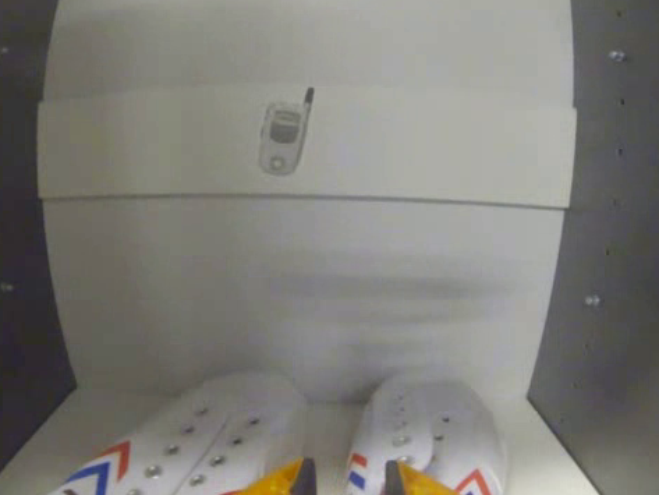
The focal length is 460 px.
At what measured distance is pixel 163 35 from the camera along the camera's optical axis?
24.2 centimetres

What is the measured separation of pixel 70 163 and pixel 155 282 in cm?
10.6

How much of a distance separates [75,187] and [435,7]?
0.840ft

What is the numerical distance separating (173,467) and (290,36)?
0.882ft

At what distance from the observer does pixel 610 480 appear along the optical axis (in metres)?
0.17

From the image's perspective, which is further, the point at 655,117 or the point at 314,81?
the point at 314,81

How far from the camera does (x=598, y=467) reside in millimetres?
188

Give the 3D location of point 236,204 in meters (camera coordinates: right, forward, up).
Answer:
(-0.055, 0.265, 0.030)

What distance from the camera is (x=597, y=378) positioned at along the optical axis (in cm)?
21.1

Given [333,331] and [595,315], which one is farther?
[333,331]

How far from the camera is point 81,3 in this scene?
0.23 meters

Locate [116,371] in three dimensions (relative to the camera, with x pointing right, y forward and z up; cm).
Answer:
(-15.7, 29.5, -9.9)

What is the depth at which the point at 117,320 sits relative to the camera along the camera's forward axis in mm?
285

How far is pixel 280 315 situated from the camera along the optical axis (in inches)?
11.11

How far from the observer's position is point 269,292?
0.28 metres

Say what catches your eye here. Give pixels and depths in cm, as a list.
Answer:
- shelf strip (442, 149): 25.5 cm
- pale back panel (305, 293): 27.8 cm

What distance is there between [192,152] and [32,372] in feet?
0.63
